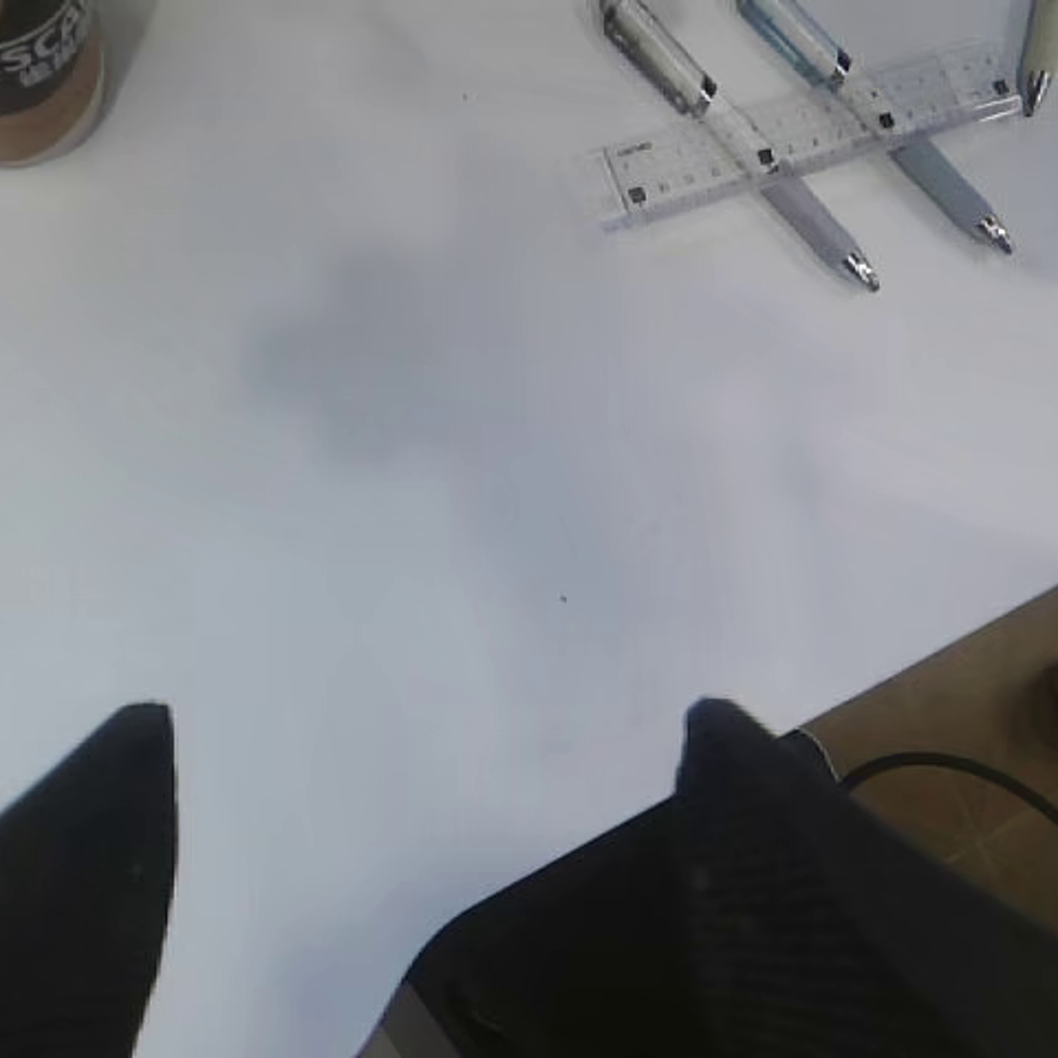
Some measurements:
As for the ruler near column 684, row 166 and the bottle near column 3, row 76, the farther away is the ruler.
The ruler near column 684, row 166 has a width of 3.0 centimetres.
